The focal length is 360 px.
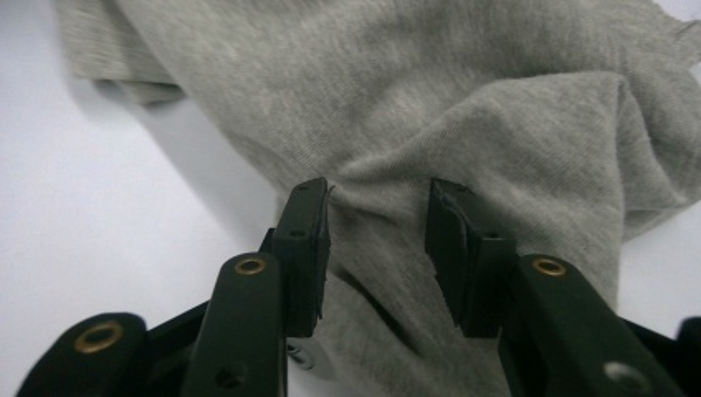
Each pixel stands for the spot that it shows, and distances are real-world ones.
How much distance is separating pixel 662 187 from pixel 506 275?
0.080 meters

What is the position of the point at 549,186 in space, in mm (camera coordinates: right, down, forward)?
(52, -3, 94)

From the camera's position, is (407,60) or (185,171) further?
(185,171)

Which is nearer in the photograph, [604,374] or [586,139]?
[604,374]

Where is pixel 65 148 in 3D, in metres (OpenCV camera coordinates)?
(-0.115, -0.020, 0.144)

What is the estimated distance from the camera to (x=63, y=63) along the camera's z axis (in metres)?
0.159

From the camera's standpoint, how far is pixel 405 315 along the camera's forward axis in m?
0.099

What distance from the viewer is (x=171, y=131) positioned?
0.150 metres

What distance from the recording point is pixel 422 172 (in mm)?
103

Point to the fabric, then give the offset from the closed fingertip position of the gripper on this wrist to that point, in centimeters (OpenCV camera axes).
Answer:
(515,124), offset (3.3, -2.5, -2.2)

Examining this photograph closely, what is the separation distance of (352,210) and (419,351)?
4.3 centimetres

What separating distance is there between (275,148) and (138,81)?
7.7cm

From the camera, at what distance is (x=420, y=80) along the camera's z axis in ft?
0.398

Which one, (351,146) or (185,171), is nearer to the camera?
(351,146)

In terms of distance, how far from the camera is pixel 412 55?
0.121m

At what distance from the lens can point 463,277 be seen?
0.076 m

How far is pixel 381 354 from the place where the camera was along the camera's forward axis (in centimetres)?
9.6

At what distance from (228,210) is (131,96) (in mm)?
68
